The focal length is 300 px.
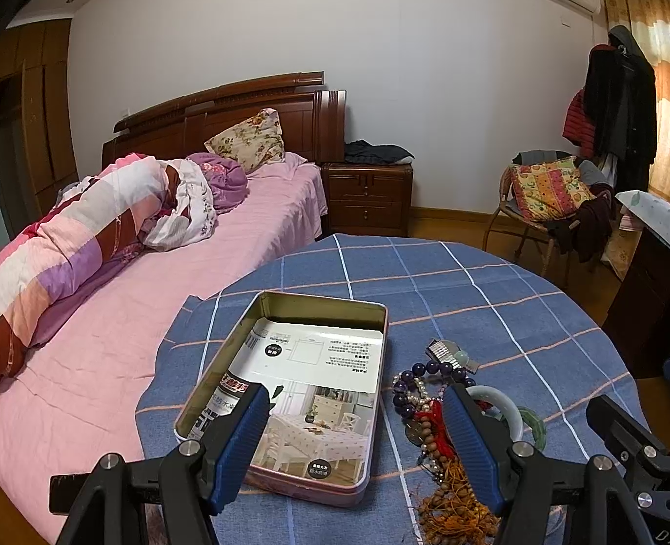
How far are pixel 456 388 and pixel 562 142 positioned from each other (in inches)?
99.61

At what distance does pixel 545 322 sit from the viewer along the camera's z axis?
0.327 m

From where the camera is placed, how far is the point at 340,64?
64.63 inches

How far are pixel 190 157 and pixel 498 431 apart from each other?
1.447 m

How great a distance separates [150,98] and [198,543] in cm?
267.8

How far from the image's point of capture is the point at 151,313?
23.72 inches

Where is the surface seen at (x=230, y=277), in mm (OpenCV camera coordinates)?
(-263, 8, 724)

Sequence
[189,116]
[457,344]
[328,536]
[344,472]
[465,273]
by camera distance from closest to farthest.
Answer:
[328,536] < [344,472] < [457,344] < [465,273] < [189,116]

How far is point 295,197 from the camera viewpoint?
1.285 m

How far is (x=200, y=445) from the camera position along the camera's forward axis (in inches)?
2.75

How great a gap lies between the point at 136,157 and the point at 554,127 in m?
2.535

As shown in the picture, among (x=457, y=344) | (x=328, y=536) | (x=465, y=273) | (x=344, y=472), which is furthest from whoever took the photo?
(x=465, y=273)

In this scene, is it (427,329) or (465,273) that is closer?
(427,329)

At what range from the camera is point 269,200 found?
4.063 feet

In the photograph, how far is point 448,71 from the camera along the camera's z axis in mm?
1581

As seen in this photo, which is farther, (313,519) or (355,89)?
(355,89)

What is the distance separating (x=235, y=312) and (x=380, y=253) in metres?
0.242

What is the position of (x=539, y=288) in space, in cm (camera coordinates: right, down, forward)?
(31.2, 1.5, 38.4)

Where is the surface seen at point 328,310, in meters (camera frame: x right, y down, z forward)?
(-0.008, 0.042, 0.331)

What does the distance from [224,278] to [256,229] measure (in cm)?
30.0

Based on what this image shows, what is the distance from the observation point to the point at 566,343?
0.956 ft

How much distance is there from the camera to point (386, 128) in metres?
1.856

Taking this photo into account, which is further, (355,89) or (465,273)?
(355,89)
